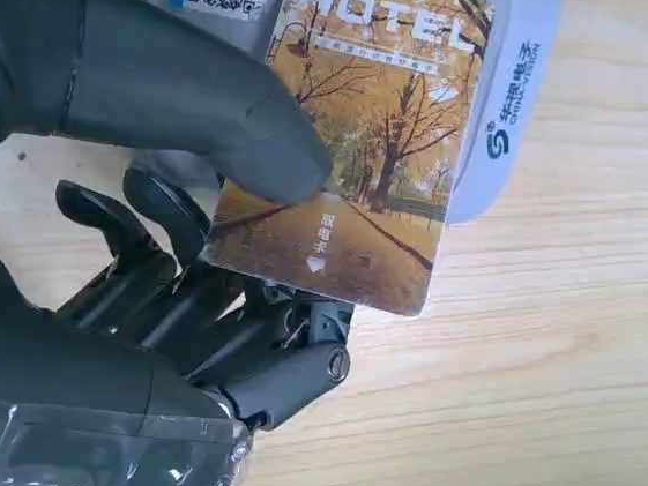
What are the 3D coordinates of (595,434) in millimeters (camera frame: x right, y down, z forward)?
(153, 108, 281)

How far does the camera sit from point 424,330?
22.6 cm

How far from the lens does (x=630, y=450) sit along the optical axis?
0.294m

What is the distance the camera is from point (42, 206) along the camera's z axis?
0.184 meters

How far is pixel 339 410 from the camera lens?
0.780 ft

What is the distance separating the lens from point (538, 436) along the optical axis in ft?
0.896

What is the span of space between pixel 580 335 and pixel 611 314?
0.058 ft

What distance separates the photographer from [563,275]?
0.228 meters

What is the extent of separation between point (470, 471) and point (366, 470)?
0.061m

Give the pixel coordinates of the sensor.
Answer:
(514,77)

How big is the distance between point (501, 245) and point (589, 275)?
0.051m

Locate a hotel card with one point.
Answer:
[354,134]

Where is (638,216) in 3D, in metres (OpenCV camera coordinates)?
(0.138, -0.012, 0.222)

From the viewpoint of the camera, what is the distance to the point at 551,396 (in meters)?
0.261

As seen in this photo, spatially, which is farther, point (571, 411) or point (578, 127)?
point (571, 411)

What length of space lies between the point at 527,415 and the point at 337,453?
4.03 inches

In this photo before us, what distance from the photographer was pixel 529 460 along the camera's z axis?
11.02 inches

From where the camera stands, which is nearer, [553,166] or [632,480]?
[553,166]
